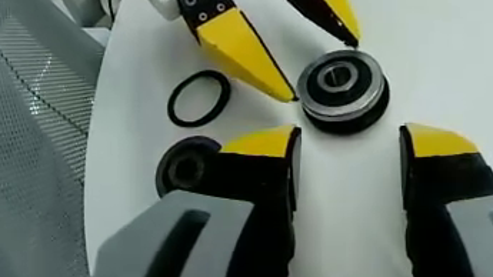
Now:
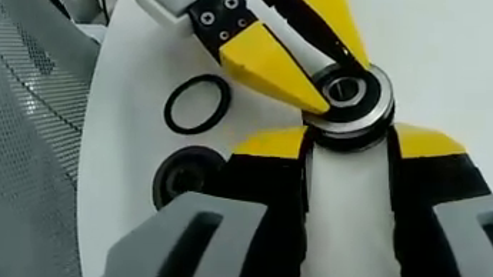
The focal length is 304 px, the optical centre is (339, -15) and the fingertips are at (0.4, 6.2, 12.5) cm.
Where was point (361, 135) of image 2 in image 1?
[353, 118]
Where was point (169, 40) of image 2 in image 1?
[173, 36]
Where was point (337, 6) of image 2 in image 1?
out of view
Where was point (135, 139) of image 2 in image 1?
[139, 132]
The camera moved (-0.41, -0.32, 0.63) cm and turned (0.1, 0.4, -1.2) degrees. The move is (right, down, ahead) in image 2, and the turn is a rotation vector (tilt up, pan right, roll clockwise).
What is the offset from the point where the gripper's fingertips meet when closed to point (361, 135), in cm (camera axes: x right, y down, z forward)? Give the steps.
Match in image 1: (353, 118)
Lens distortion: too large to triangulate
Depth ≈ 11.3 cm
Right of the camera ≈ 0.9 cm
Down from the camera ≈ 6.1 cm
Offset = (right, down, depth) - fingertips = (0.9, 6.1, 11.3) - (0.4, 6.2, 12.5) = (0.5, -0.1, -1.2) cm
Between the fingers? yes
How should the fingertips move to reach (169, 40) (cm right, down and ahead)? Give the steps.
Match in image 1: (173, 36)
Lens distortion: too large to triangulate
Depth ≈ 22.0 cm
Right of the camera ≈ -14.0 cm
Down from the camera ≈ 4.6 cm
Offset = (right, down, depth) - fingertips = (-14.0, 4.6, 22.0) - (0.4, 6.2, 12.5) = (-14.4, -1.6, 9.5) cm
Between the fingers? no
